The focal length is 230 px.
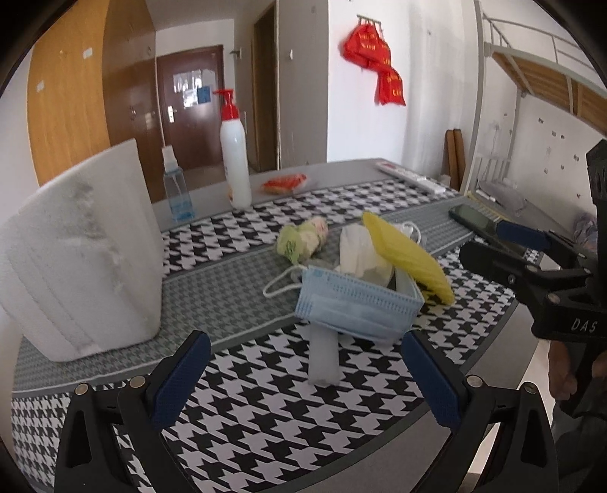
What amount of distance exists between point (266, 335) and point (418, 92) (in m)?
1.984

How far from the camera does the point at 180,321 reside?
7.66 inches

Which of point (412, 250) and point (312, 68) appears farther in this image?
point (312, 68)

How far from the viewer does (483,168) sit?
1.171 meters

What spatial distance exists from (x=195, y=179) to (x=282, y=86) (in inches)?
71.46

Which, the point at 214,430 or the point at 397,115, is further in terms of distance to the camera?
the point at 397,115

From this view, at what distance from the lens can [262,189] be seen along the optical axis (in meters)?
0.408

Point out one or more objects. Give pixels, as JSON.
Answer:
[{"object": "white foam box", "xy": [83, 258]}]

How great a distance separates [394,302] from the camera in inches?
6.26

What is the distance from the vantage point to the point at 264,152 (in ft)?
8.354

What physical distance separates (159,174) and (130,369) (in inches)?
107.47

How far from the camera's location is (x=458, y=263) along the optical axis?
0.255 m

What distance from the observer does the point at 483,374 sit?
141 mm

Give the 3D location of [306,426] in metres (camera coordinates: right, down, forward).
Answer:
(0.001, 0.108, 0.128)

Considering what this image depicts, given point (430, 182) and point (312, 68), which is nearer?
point (430, 182)

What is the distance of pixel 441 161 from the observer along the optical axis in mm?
1840

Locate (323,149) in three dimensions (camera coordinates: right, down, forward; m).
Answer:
(0.115, -0.723, 1.355)

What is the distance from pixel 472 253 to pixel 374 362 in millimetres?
109
